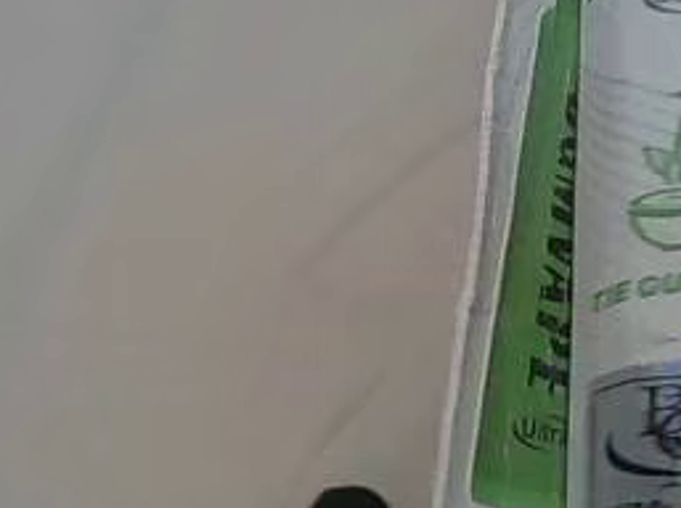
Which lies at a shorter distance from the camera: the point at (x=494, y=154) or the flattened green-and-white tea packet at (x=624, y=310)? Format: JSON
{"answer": "flattened green-and-white tea packet at (x=624, y=310)"}
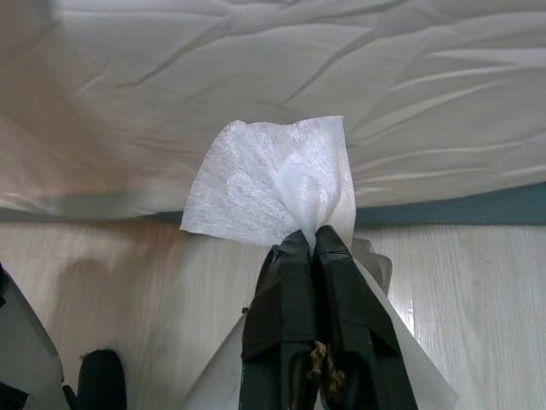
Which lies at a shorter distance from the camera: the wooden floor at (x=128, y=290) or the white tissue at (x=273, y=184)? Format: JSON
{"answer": "white tissue"}
